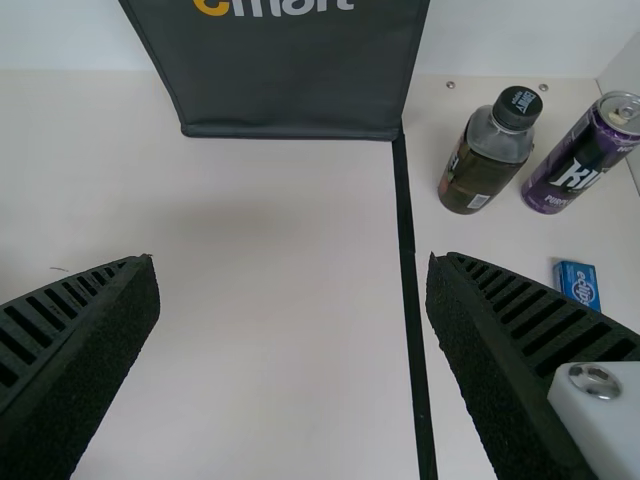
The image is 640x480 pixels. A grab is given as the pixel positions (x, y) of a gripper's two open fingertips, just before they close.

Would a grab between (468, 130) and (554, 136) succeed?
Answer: Yes

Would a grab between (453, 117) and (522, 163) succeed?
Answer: No

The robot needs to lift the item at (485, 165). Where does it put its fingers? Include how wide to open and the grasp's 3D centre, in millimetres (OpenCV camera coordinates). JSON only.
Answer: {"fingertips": [[471, 102], [535, 150]], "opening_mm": 78, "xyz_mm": [177, -111, 380]}

